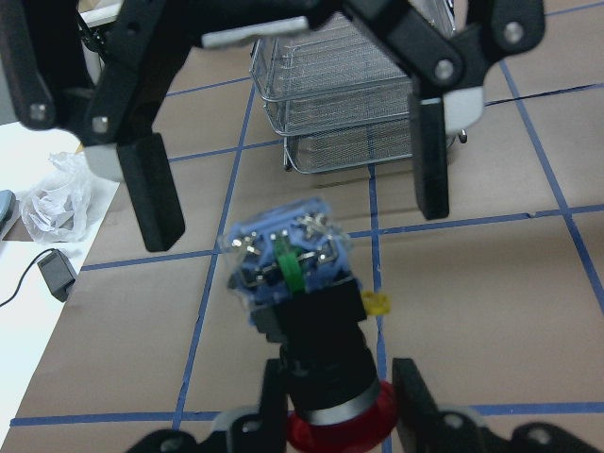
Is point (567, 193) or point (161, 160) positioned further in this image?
point (567, 193)

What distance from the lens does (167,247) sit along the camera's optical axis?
150mm

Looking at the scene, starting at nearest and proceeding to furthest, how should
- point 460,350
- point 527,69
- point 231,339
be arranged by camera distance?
point 460,350
point 231,339
point 527,69

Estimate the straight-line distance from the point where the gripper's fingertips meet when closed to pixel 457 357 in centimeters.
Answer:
35.5

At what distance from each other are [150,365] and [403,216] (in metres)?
0.39

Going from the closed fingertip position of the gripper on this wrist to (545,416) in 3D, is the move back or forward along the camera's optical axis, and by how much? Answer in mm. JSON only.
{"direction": "forward", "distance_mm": 255}

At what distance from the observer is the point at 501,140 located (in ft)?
2.14

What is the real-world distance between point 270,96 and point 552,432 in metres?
0.56

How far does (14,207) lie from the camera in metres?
0.97

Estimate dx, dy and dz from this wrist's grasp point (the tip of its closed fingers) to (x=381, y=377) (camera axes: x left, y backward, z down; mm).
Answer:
(-72, -318, 106)

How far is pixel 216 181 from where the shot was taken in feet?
2.50

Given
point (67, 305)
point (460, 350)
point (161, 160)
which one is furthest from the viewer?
point (67, 305)

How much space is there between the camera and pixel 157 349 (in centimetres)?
57.6

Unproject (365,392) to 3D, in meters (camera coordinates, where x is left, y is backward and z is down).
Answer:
(-0.018, -0.132, 0.049)

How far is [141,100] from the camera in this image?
0.13m

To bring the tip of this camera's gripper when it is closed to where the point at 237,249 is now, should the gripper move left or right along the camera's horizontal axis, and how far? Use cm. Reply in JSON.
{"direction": "left", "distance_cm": 3.2}

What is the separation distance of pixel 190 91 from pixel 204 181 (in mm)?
324

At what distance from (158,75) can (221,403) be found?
0.45 m

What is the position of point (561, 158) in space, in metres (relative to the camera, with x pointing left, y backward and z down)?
(-0.354, -0.603, -0.097)

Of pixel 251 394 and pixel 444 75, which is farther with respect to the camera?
pixel 251 394

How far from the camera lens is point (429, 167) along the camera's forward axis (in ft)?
0.47

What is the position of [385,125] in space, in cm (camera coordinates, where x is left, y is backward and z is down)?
(-13.4, -72.5, -17.1)

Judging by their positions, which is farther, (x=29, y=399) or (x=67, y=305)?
(x=67, y=305)

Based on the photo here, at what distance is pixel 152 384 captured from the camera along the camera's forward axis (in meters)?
0.55

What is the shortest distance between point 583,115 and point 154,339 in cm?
69.0

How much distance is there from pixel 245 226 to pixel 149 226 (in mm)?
38

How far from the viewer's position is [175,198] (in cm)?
15.6
